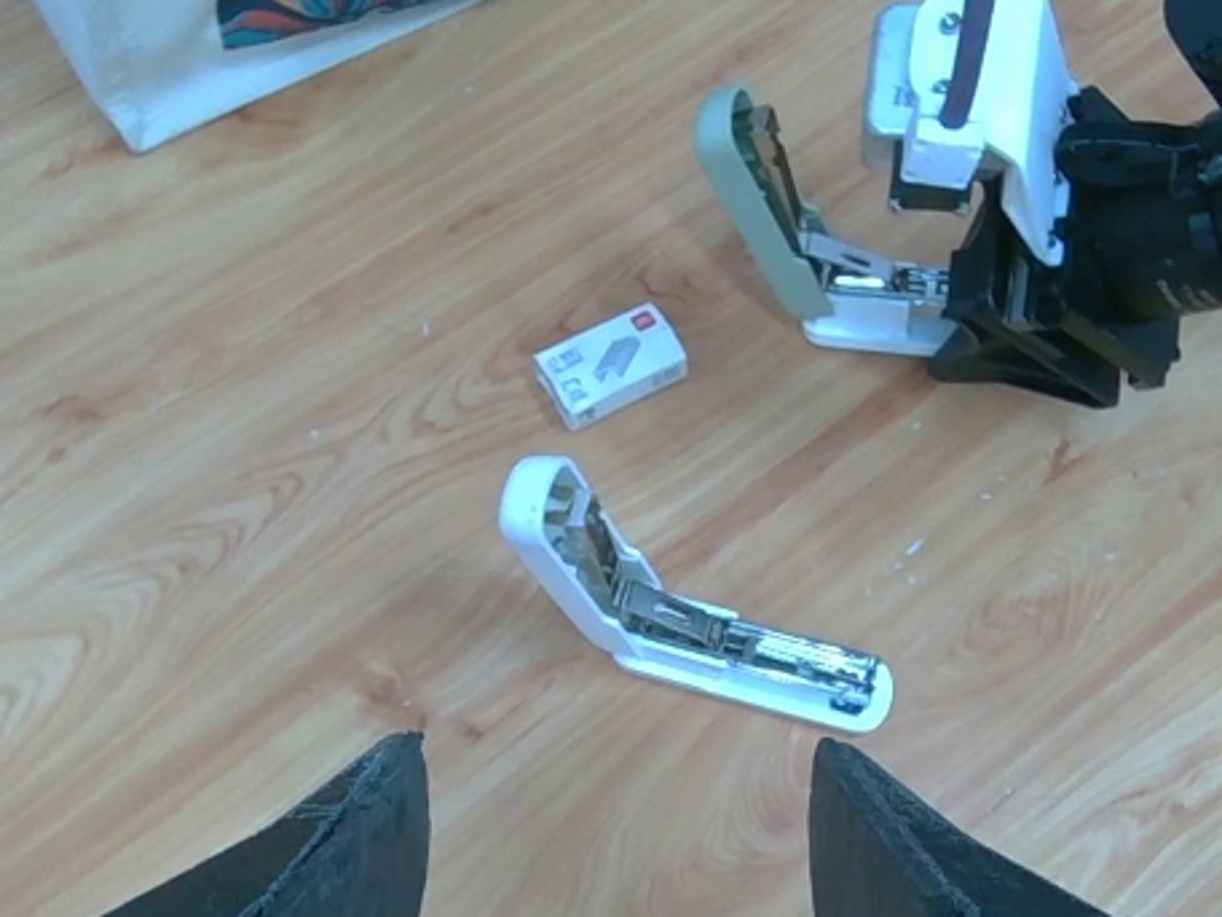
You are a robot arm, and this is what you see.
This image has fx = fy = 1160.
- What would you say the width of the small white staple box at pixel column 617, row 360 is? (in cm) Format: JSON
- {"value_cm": 3.5}
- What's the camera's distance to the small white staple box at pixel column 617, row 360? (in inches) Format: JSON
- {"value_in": 18.2}
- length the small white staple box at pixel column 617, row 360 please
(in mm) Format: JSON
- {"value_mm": 55}
